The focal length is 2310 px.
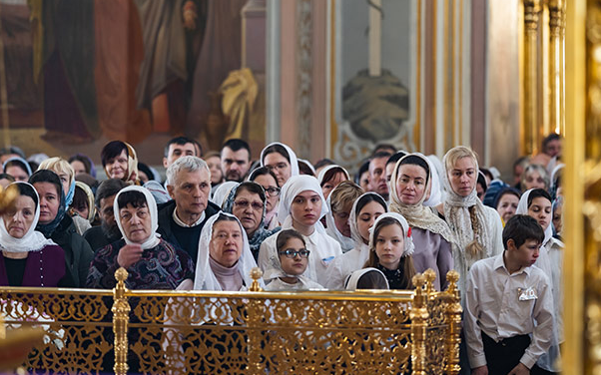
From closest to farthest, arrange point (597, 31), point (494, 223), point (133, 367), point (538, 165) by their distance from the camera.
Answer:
point (597, 31) → point (133, 367) → point (494, 223) → point (538, 165)

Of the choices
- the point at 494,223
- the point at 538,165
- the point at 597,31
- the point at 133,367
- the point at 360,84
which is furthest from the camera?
the point at 360,84

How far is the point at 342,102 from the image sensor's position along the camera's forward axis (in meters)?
22.8

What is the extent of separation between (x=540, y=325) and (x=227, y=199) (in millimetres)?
2271

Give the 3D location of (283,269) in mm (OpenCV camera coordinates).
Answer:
(-86, 405, 11363)

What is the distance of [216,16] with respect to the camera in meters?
24.8

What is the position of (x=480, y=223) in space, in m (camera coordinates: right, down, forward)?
(1.02, 0.21, 13.05)

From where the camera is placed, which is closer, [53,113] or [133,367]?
[133,367]

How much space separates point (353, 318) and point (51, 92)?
15.6 meters

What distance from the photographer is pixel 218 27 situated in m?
24.7

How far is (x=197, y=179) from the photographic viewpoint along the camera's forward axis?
12.6m

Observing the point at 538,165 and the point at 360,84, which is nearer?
the point at 538,165

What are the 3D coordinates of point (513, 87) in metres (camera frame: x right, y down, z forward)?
(2.12, -1.00, 22.97)

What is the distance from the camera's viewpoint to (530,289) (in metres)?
11.7

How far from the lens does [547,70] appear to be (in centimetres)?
2515

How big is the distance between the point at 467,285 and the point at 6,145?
1381 cm

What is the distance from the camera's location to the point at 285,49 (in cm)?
2344

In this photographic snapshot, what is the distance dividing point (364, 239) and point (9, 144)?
43.5 feet

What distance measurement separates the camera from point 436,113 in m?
22.4

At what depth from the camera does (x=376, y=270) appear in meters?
11.2

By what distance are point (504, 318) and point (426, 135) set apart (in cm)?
1066

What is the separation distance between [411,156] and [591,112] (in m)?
8.62

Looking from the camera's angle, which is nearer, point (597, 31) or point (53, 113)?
point (597, 31)
